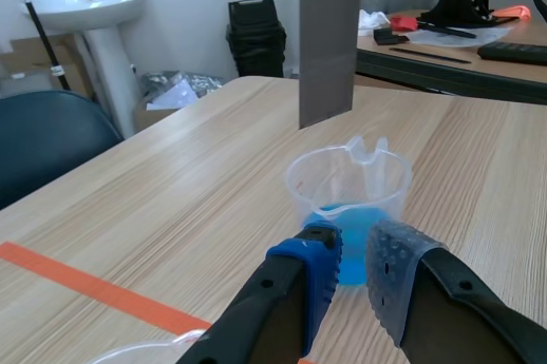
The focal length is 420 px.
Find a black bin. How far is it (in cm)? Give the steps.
Pixel: (256, 32)
Endpoints: (226, 36), (285, 38)
Size in the image = √((285 − 226)² + (38 − 36)²) = 59 px
Physical size ≈ 32.8 cm
Distance from the camera = focal length × physical size ÷ size in the image = 420 × 32.8 ÷ 59 = 233.5 cm
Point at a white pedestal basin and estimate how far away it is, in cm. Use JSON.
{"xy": [83, 5], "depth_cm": 193.0}
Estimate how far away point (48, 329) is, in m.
0.323
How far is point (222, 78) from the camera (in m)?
2.416
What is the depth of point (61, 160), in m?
0.566
